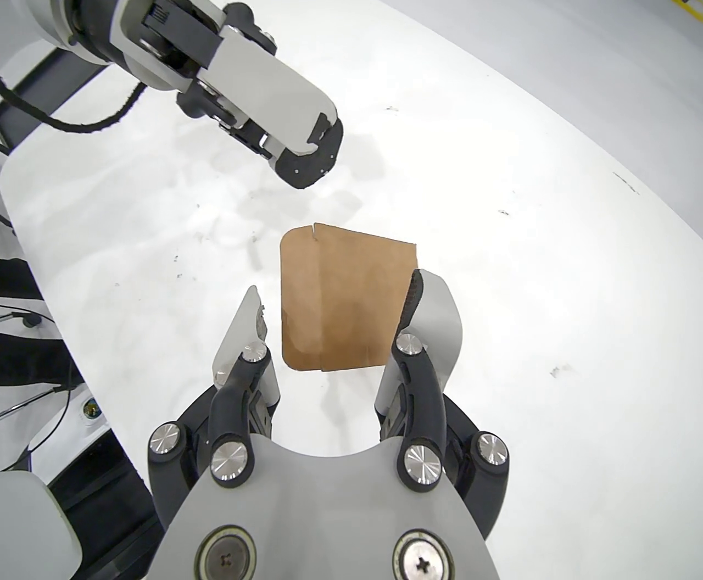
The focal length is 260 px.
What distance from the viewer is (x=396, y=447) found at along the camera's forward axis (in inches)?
2.42

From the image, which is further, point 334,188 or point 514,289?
point 334,188

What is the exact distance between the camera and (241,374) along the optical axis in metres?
0.081

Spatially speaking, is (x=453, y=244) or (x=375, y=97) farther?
(x=375, y=97)

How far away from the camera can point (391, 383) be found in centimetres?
8.2

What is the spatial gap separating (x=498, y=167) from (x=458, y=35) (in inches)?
8.90

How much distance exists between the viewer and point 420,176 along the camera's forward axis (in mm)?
286

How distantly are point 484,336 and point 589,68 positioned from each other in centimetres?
41.4

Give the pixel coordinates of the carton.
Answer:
[346,296]

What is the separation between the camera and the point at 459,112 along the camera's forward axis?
0.978 feet

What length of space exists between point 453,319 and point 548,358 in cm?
22.6

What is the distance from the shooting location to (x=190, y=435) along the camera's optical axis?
0.241ft

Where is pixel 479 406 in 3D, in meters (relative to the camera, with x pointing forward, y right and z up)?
(0.232, 0.134, -0.113)

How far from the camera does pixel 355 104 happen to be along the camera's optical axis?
1.030 feet

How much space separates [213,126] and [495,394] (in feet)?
1.433

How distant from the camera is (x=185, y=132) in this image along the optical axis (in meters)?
0.331

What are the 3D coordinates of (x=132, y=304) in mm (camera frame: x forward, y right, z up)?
(287, -221, -23)

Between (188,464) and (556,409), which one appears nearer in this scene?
(188,464)
